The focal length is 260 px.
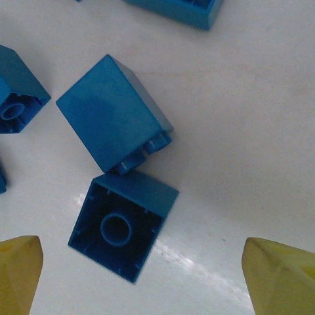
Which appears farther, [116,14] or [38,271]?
[116,14]

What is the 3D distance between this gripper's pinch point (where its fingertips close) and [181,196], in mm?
46

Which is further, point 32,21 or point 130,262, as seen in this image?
point 32,21

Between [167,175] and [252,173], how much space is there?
0.134 feet

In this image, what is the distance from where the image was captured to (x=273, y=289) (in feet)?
0.251

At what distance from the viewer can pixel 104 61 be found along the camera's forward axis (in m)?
0.102

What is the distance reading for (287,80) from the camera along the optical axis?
11.9 cm

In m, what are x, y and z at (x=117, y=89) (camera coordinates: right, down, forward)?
(-0.016, -0.028, 0.103)

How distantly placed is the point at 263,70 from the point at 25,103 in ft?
0.406

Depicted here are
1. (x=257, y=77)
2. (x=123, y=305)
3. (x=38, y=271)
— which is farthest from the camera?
(x=123, y=305)

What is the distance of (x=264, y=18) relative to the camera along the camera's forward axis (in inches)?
4.64

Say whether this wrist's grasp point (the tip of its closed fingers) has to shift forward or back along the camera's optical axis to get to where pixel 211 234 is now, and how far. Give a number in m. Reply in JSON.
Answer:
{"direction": "forward", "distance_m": 0.039}

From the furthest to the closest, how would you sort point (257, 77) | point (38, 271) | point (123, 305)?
point (123, 305), point (257, 77), point (38, 271)

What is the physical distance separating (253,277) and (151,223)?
0.040 meters

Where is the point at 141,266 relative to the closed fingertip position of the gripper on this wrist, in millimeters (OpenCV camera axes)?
(-1, 8, 3)

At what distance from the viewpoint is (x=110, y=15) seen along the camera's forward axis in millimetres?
131

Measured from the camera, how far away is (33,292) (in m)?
0.086

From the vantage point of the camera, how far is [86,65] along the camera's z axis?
13.7 centimetres

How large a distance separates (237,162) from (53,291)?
0.447ft

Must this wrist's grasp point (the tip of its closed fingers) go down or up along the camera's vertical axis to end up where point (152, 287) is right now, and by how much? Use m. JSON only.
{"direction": "down", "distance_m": 0.038}

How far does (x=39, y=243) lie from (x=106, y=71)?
0.232ft

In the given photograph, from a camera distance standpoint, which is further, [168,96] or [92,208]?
[168,96]

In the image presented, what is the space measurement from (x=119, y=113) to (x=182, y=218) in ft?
0.214

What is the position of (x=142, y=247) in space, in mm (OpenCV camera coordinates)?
(-6, 36, 103)

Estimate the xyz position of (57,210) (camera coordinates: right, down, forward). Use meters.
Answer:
(-0.060, 0.032, 0.150)

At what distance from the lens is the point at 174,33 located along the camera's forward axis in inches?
4.97

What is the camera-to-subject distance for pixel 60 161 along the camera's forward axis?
0.146 m
